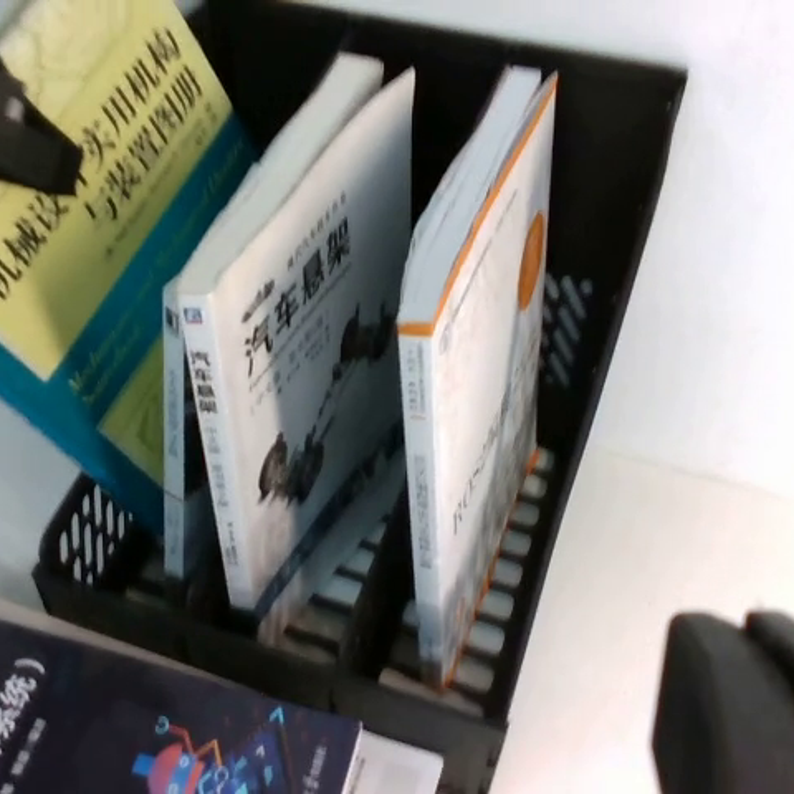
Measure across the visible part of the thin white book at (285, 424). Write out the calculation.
Actual size ≈ 25.7 cm
Opposite edges: (277, 605), (301, 109)
Size in the image = √((301 − 277)² + (605 − 109)²) = 497 px
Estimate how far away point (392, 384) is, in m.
0.600
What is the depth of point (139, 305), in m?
0.487
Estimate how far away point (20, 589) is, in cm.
59.5
